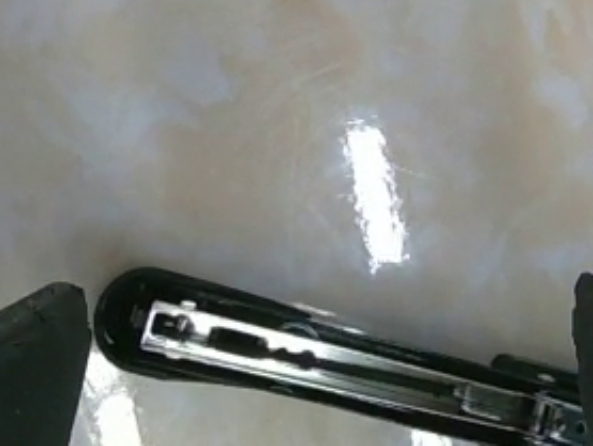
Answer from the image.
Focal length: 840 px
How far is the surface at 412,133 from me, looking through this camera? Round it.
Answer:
27 cm
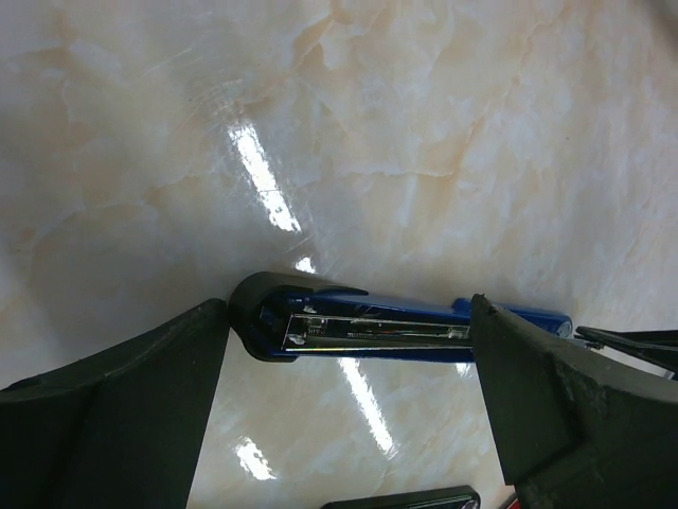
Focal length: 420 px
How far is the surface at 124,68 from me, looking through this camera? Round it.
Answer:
12 cm
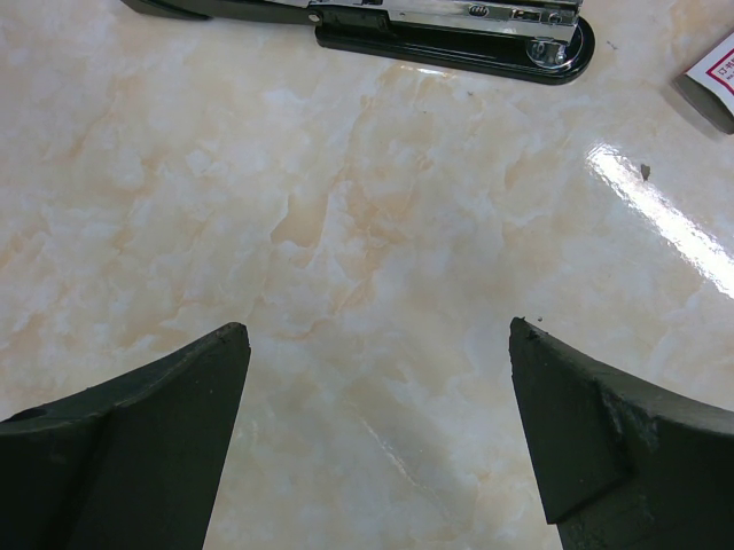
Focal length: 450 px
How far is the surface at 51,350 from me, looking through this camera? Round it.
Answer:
30 cm
